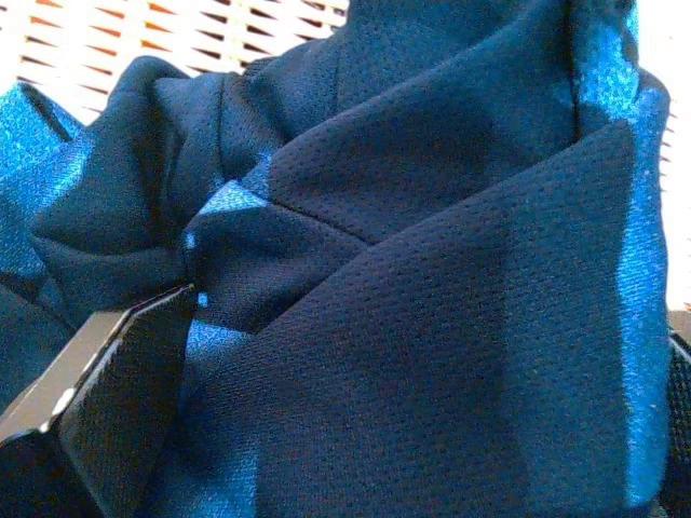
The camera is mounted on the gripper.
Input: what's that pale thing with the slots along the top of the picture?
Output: looks like a woven basket
Input: what is distance of the surface at 352,382 to the camera
(Unit: cm) Answer in a sentence.
Output: It's 6cm away.
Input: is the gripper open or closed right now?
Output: open
Input: Where along the depth axis is the surface at 410,217, counting from the camera (cm)? Answer in a sentence.
Output: The surface at 410,217 sits about 7cm away.
Input: The navy garment at 433,269 — depth (cm)? Tell me briefly.
Output: 6cm or so.
Input: How distant is the navy garment at 433,269 from the surface at 519,277 (cm)? Tell me briefly.
Output: ~1cm
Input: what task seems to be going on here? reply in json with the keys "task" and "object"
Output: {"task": "seems to be handling laundry", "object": "dark blue fabric"}
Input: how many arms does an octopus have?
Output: eight
